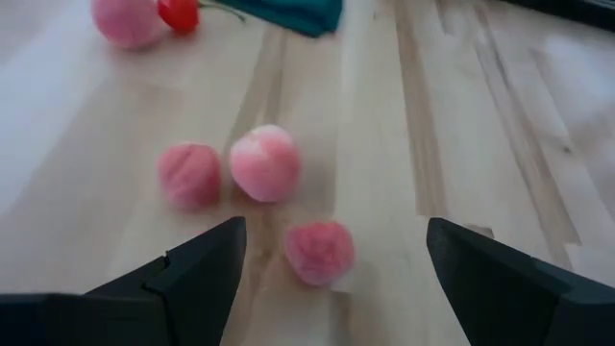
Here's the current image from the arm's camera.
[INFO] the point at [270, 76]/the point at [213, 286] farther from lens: the point at [270, 76]
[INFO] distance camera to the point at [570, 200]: 19.0 cm
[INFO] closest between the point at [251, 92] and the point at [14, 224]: the point at [14, 224]
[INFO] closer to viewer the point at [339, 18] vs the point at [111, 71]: the point at [111, 71]
